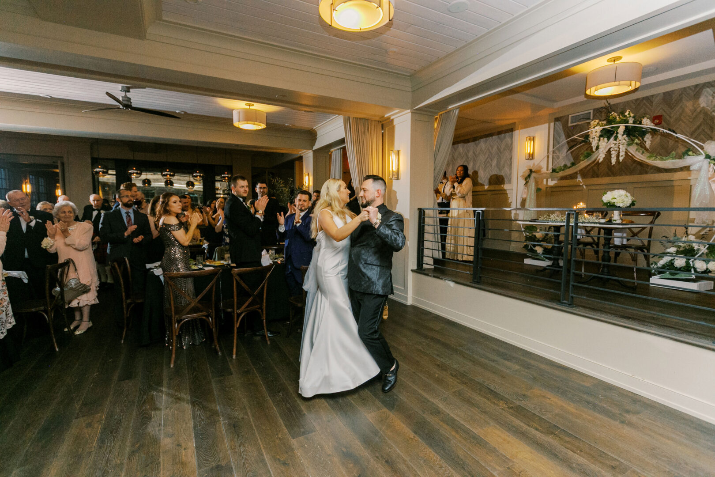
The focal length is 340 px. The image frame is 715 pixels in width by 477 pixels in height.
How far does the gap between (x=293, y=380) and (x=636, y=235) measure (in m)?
5.59

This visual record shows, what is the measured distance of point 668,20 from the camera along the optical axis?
259 centimetres

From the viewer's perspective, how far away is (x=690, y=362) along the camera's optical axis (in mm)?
2404

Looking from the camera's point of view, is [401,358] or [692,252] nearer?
[401,358]

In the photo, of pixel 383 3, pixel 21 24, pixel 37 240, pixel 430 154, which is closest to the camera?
pixel 383 3

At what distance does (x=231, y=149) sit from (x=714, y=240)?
36.4ft

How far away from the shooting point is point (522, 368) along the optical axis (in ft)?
10.1

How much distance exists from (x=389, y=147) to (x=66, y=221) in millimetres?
4315

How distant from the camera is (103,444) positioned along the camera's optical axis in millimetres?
2057

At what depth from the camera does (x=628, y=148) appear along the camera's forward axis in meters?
4.88

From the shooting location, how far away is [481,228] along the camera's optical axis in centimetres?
402

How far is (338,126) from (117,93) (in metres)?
3.88

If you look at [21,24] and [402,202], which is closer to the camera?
[21,24]

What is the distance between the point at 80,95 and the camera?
5.66m

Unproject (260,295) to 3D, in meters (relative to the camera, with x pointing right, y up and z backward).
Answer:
(-1.06, -0.62, -3.69)

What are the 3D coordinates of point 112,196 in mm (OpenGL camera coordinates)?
(-7493, 1277, -10359)

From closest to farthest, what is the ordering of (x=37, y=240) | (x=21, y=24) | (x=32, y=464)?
(x=32, y=464) → (x=21, y=24) → (x=37, y=240)

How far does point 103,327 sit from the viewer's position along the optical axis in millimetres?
4047

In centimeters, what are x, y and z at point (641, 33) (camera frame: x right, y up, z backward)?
(233, 168, -278)

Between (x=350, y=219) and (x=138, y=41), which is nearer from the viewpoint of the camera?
(x=350, y=219)

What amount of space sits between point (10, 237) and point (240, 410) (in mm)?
3232

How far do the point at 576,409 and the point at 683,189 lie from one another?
481 cm

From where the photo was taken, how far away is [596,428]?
7.29ft
